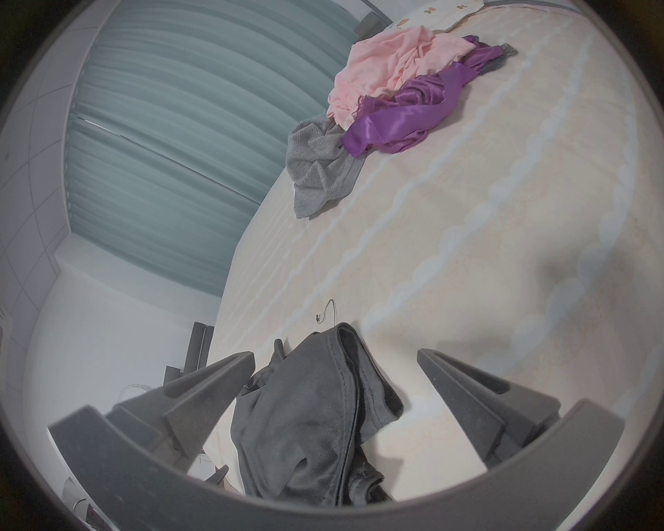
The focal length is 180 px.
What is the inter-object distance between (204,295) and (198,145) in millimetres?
1946

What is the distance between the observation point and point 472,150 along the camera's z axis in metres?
0.12

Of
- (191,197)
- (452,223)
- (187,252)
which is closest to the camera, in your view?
(452,223)

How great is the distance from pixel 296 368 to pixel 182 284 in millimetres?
2752

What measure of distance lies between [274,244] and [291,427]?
40.7 centimetres

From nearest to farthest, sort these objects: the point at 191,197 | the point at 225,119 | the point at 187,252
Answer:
the point at 225,119 < the point at 191,197 < the point at 187,252

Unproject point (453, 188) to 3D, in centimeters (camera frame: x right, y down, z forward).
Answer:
(10.3, -6.6, 12.6)

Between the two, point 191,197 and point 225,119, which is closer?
point 225,119

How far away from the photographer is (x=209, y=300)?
2.21 m

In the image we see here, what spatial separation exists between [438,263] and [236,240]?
78.47 inches

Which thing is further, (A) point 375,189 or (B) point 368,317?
(A) point 375,189

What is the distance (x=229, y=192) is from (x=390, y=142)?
1617 millimetres

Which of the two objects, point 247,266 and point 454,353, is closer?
point 454,353

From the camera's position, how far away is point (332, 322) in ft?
0.60

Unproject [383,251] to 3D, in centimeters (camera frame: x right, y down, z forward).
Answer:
(4.9, -1.4, 16.6)

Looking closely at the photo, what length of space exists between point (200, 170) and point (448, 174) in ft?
5.72

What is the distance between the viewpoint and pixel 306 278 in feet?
0.85

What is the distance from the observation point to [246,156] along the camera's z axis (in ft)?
3.96

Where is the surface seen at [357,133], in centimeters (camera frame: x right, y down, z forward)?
(3.6, -18.6, 21.5)

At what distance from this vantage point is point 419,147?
0.17m

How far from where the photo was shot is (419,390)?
0.10m

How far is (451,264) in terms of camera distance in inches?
4.39

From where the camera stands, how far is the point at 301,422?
13.8cm
